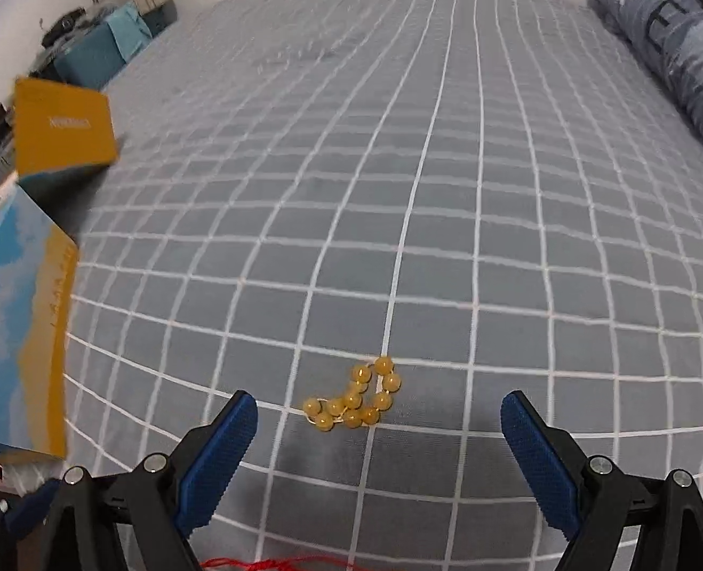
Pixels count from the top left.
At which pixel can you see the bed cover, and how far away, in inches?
[428, 201], 9.1 in
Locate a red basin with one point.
Not found
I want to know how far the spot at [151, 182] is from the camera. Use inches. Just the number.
12.1
